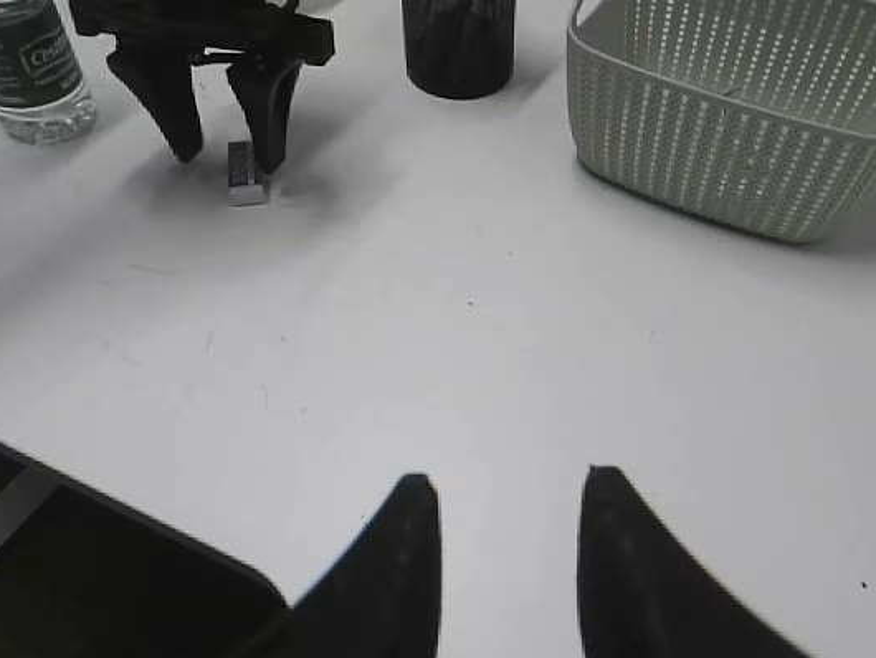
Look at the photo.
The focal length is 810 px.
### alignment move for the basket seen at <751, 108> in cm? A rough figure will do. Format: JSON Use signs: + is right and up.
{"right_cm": 13, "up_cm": 2}

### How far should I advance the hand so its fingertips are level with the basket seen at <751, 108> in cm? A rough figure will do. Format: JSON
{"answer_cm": 33}

